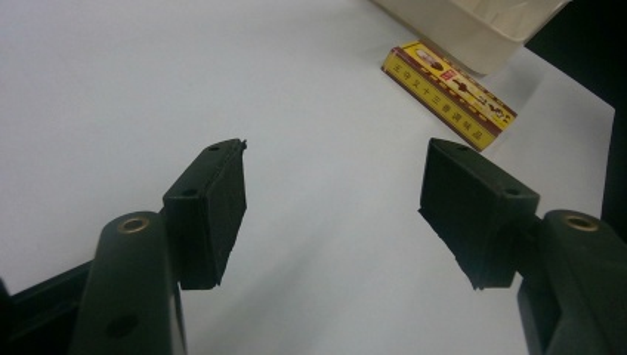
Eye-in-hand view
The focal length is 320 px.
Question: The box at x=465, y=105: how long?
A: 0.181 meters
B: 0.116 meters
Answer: B: 0.116 meters

